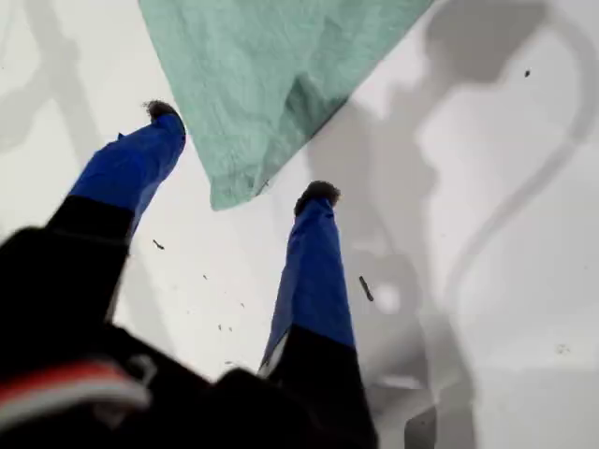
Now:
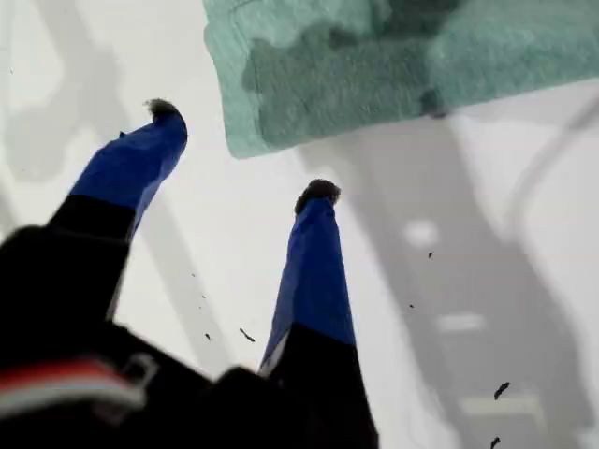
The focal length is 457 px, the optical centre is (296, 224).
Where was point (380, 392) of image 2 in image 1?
[263, 251]
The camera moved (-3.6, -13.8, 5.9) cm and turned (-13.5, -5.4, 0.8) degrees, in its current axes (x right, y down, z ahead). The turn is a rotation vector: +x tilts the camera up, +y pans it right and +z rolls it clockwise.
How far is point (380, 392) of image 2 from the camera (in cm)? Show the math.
Same point in image 1: (263, 251)
Lens distortion: small
Corrected for the turn = (263, 251) rotated by (13.5, 5.4, -0.8) degrees = (306, 143)
Disparity in y = 143 - 392 = -249 px
Pixels from centre = 143 - 224 = -81 px
Depth = (focal length × move down - pixels from centre × move ahead) / disparity = (457 × (-13.8) - (-81) × 5.9) / (-249) = (-6306.6 - (-477.9)) / (-249) = -5828.7 / (-249) = 23.4 cm
